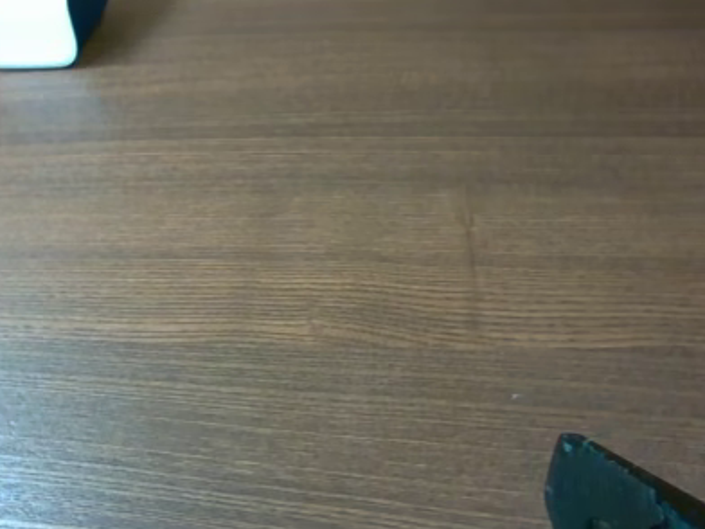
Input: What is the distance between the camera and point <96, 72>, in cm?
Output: 42 centimeters
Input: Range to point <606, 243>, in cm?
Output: 30 centimeters
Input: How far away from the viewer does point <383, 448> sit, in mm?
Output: 236 millimeters
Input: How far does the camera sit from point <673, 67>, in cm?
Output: 40 centimeters
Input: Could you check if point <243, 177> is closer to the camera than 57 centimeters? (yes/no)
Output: yes
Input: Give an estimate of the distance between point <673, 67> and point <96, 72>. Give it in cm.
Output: 40 centimeters
